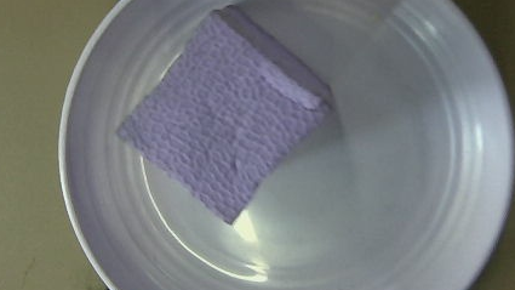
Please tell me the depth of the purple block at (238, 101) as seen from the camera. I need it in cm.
24 cm

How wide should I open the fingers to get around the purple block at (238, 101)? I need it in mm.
63 mm

